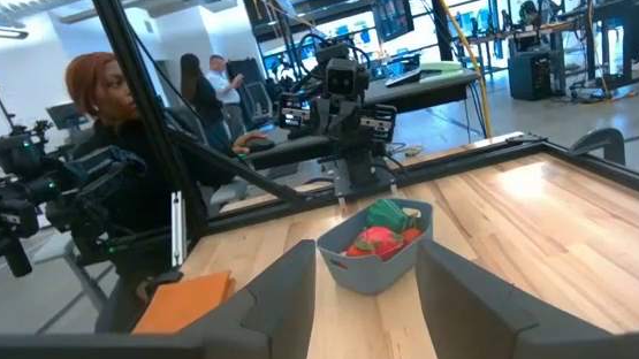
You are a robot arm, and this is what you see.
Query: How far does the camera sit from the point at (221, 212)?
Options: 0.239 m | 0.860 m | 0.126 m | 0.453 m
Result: 0.860 m
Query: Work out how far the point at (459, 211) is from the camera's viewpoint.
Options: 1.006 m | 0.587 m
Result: 0.587 m
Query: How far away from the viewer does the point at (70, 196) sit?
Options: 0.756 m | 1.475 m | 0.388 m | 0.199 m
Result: 0.756 m
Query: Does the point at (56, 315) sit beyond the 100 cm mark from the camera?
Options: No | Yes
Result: Yes
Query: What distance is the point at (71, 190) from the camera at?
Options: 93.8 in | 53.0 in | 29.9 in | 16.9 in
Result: 29.9 in
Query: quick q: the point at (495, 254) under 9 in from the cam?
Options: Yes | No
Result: No
